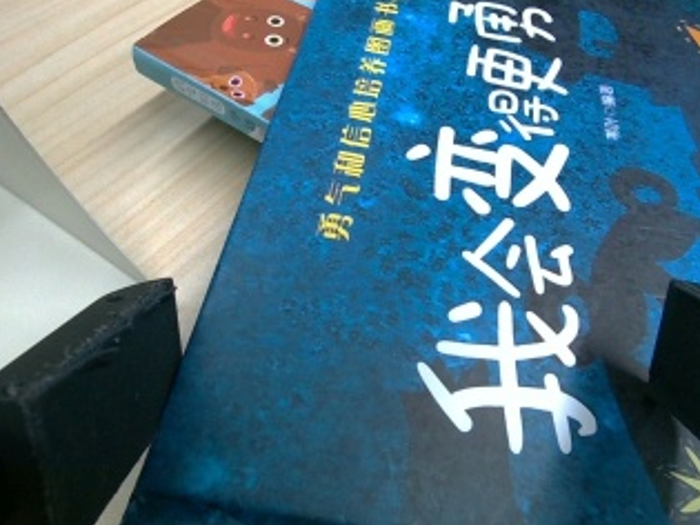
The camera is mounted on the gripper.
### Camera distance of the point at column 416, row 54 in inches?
5.3

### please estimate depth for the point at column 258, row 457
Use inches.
3.0

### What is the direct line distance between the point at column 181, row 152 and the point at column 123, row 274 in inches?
1.9

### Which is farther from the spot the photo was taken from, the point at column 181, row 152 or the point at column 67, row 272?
point at column 181, row 152

